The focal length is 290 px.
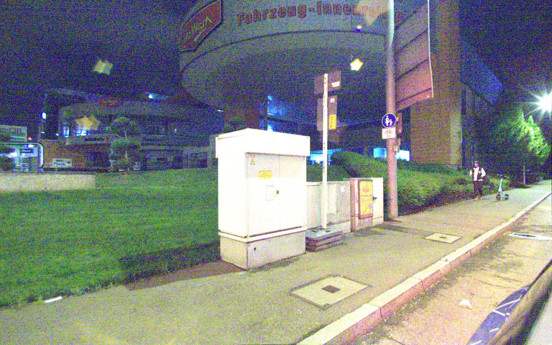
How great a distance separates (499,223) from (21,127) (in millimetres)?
66059

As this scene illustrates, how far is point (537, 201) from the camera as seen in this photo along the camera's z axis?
12.8 metres

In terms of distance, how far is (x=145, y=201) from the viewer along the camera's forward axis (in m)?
6.60

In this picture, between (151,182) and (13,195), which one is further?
(151,182)

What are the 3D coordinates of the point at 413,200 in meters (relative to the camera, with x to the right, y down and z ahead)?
(4.50, 0.97, 9.09)

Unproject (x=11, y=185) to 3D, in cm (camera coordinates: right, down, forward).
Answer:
(-561, 32, 612)

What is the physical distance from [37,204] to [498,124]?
36.4 m

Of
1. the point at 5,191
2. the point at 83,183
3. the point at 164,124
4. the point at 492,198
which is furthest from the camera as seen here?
the point at 164,124

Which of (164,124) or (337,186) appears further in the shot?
(164,124)

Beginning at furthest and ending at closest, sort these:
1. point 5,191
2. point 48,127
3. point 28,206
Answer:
point 48,127
point 5,191
point 28,206

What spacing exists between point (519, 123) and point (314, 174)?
27585 millimetres

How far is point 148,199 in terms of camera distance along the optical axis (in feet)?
22.3

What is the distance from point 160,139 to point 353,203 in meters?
47.4

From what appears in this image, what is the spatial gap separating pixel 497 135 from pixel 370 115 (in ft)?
77.2

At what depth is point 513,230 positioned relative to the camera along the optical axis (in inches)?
281

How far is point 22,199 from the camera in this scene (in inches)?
213

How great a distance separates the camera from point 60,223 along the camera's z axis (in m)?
4.77

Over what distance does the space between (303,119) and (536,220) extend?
47.2 m

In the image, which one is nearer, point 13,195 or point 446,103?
point 13,195

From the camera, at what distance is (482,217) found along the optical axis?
27.3 ft

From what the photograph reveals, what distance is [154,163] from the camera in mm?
65699

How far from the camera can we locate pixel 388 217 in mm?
8037

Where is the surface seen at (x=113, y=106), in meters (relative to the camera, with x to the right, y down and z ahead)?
(-26.44, -10.07, 47.49)
